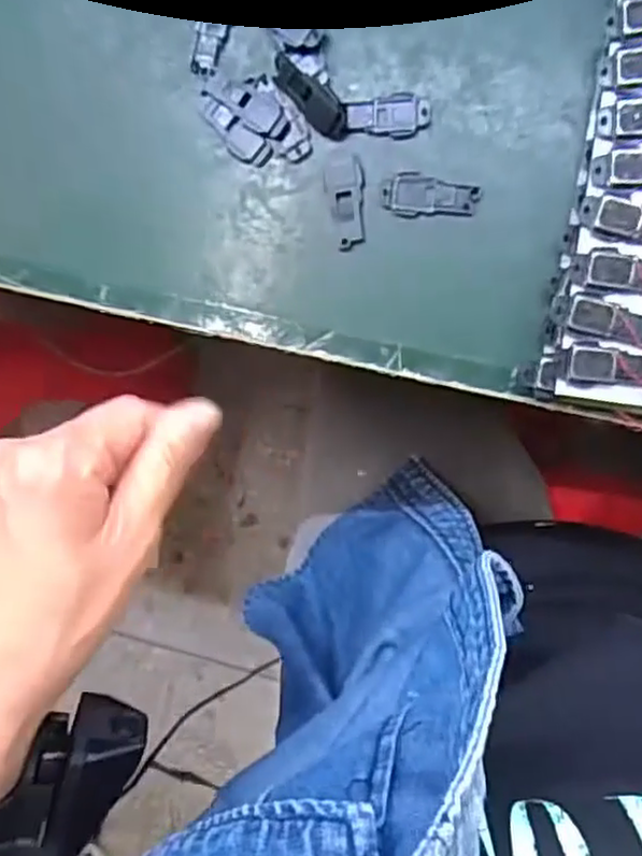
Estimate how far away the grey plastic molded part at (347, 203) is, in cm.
30.8
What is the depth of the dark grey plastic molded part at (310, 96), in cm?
30.7
